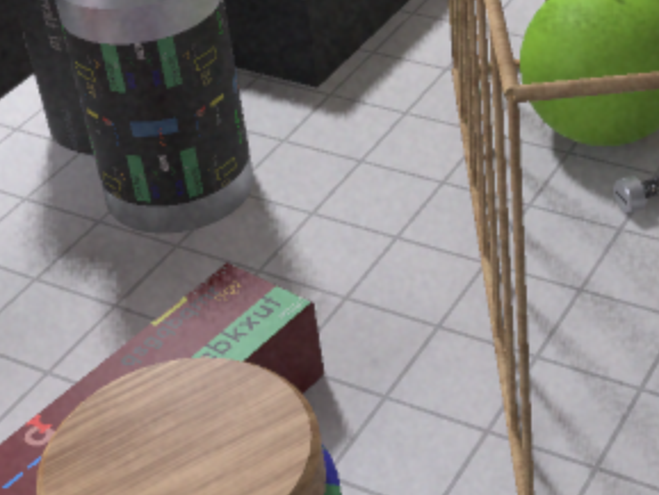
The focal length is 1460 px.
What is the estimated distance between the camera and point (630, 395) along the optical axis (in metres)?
0.54

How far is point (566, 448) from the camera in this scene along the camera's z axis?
0.52m

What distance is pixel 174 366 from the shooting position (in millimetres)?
361

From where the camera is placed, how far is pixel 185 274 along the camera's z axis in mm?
621

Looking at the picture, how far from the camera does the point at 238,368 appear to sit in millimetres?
358

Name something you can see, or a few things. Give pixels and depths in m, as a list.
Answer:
- bolt (637, 190): 0.610 m
